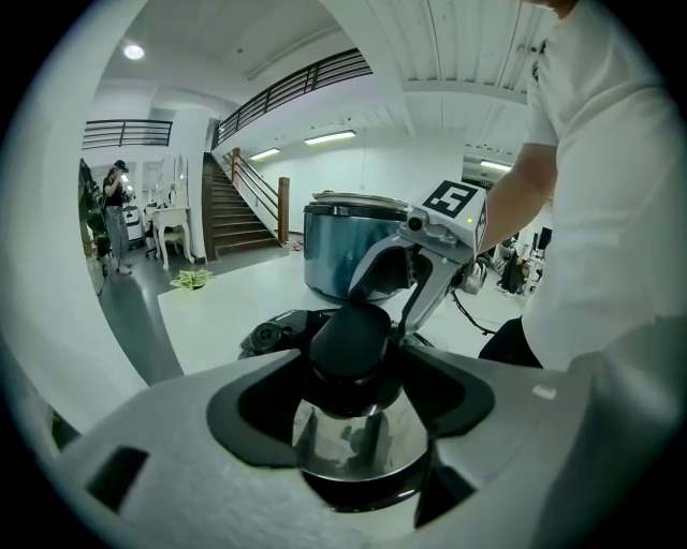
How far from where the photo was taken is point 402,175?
9.277 feet

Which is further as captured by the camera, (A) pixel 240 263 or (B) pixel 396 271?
(A) pixel 240 263

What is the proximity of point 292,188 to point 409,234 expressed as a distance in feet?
15.44

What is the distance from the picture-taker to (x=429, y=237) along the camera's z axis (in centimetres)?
18.1

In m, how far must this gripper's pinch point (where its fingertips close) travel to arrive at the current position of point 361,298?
0.09

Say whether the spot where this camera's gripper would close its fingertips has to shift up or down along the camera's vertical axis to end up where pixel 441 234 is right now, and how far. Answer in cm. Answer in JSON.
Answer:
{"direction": "up", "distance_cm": 9.8}

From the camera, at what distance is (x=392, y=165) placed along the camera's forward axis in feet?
9.34

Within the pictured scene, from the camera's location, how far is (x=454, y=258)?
0.517ft

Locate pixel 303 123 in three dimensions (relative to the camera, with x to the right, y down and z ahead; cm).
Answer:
(-94.8, -313.4, 263.8)

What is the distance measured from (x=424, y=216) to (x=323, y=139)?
3.78m

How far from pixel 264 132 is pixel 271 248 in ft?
9.83

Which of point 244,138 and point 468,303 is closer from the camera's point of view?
point 468,303

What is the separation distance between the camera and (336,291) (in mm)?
311

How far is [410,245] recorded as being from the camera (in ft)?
0.65

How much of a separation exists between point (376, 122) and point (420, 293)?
3.81m

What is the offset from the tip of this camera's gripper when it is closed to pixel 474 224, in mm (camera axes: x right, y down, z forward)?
(122, -102, 28)

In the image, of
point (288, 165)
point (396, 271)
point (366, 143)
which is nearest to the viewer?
point (396, 271)

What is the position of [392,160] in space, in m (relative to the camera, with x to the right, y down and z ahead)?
(0.882, -2.248, 2.813)

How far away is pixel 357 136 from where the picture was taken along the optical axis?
293.2 centimetres

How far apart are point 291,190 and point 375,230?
15.216ft

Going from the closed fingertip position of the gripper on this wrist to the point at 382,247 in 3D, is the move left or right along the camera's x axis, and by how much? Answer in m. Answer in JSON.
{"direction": "right", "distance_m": 0.038}

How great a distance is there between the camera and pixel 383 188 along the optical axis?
10.022 feet

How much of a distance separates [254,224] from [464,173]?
5.29 meters

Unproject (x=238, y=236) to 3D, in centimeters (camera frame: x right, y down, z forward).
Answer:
(-188.3, -61.7, 245.0)

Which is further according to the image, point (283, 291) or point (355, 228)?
point (283, 291)

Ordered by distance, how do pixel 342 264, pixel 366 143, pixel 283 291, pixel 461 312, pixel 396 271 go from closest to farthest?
pixel 396 271, pixel 342 264, pixel 283 291, pixel 461 312, pixel 366 143

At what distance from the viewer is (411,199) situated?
288.6 centimetres
